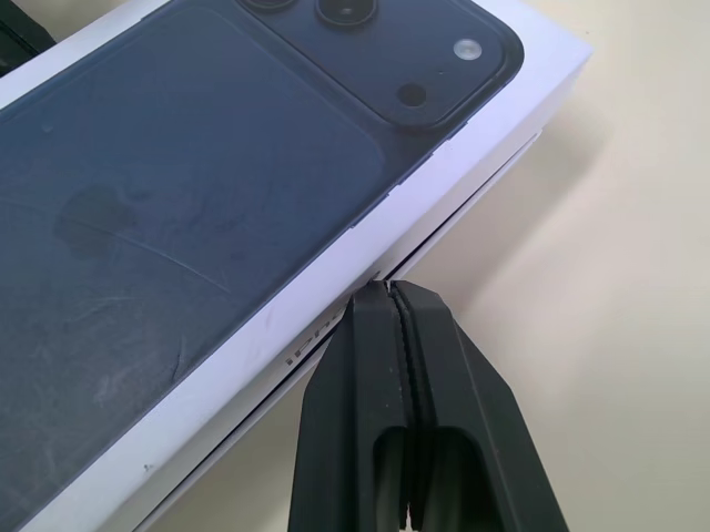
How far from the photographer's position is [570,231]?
0.133m

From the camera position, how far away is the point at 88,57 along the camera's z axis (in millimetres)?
109

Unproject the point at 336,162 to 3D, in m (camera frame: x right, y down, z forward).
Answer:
(-0.003, -0.023, 0.096)

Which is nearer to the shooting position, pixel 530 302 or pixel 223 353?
pixel 223 353

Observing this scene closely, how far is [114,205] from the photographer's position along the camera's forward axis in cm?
9.3

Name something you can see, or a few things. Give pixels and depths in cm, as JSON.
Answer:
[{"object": "white box", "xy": [466, 211], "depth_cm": 12.5}]

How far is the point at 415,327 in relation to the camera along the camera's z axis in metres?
0.072

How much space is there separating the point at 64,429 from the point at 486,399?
0.245 feet

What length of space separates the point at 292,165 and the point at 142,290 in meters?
0.040

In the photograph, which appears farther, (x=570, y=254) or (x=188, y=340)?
(x=570, y=254)

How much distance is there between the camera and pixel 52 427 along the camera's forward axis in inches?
3.12

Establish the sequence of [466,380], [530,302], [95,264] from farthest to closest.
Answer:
[530,302] → [95,264] → [466,380]

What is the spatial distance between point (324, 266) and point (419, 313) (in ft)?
0.073

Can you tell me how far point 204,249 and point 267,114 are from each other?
35 mm

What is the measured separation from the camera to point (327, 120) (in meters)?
0.099

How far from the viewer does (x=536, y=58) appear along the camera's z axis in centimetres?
10.4

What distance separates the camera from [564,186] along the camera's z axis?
135 mm

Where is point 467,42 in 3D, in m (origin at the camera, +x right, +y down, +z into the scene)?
(0.029, -0.054, 0.105)
